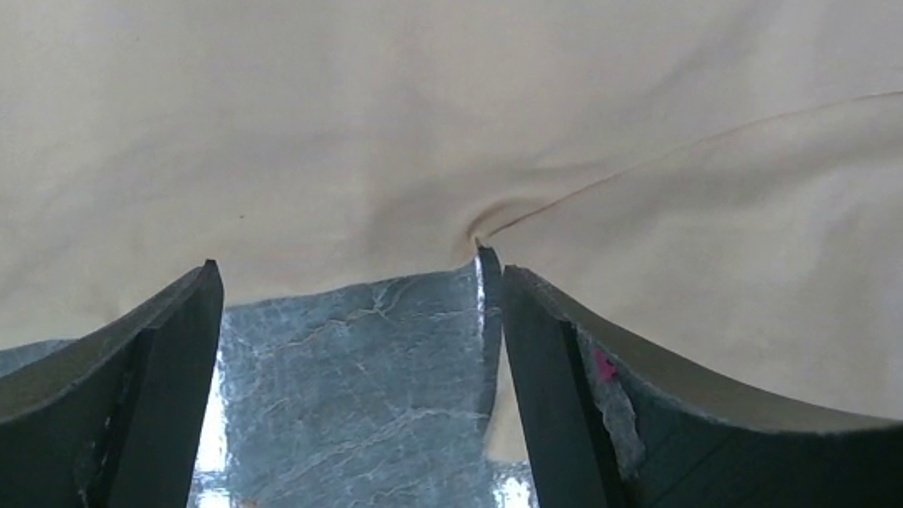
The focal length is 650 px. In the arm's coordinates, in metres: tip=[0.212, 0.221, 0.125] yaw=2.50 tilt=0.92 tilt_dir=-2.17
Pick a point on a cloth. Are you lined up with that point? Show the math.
Cloth: pixel (314, 40)
Where the gripper would land, going straight down: (379, 260)
Gap right in the image: about -0.026 m
Gap up in the image: about 0.088 m
Image right, in the arm's axes = (cos(yaw), sin(yaw)) = (cos(2.50), sin(2.50)) = (-0.801, 0.598)
Image up, in the arm's axes = (-sin(yaw), cos(yaw)) = (-0.598, -0.801)
Move = gap right * image right + gap up * image up = -0.026 * (-0.801, 0.598) + 0.088 * (-0.598, -0.801) = (-0.032, -0.086) m
New position = tip + move = (0.212, 0.221) + (-0.032, -0.086) = (0.180, 0.135) m
Distance to move = sqrt((-0.032)^2 + (-0.086)^2) = 0.092 m
Lined up (within 0.02 m)? 0.092 >= 0.02, so no
